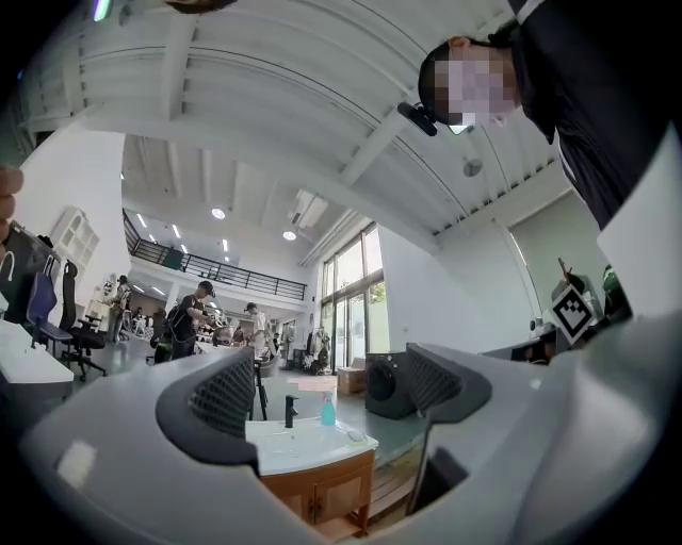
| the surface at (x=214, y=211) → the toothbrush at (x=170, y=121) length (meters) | not in frame |
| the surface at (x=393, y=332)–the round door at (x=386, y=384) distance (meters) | 1.26 |
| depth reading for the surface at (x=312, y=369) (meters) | 4.72 |
